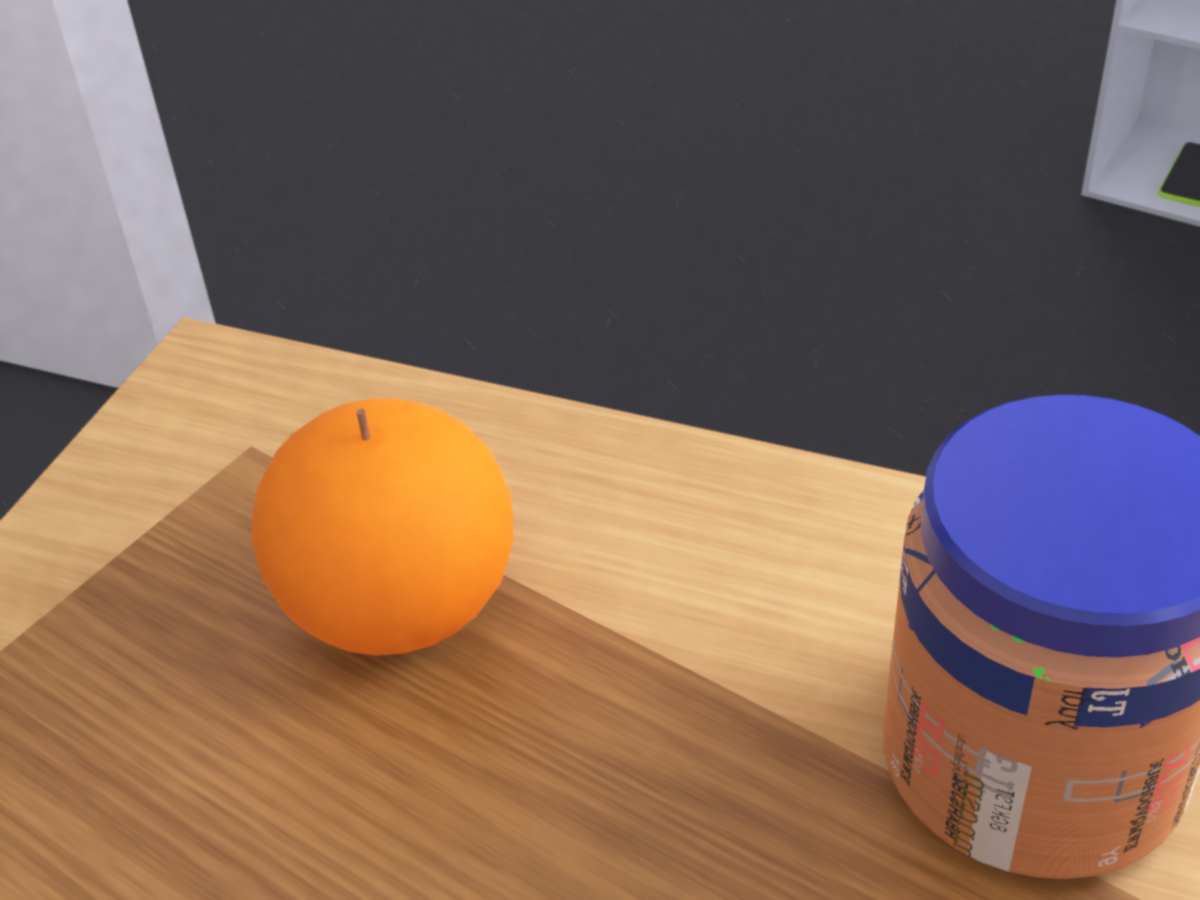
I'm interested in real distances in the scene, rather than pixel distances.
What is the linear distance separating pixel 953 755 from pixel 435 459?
0.165m

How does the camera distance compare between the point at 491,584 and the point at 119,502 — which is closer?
the point at 491,584

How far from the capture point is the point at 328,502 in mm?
454

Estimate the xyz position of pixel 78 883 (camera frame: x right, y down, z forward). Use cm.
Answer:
(-14.4, 12.0, 44.5)

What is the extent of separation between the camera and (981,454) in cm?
39.9

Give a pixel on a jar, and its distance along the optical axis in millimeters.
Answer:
[1051,637], 367 millimeters

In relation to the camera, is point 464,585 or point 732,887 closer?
point 732,887

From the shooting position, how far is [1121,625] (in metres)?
0.360

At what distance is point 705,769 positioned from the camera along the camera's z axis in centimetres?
46.2

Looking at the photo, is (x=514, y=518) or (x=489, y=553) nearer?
(x=489, y=553)

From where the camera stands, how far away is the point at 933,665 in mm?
398

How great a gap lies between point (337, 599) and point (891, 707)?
15.8 cm

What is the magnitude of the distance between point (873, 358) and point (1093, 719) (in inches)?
63.50

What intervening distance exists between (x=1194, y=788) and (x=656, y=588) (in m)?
0.169

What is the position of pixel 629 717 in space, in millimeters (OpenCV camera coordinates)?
(9, 79, 477)

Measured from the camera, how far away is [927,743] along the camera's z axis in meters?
0.417

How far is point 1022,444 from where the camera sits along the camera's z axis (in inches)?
15.80

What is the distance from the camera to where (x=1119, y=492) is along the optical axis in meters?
0.387
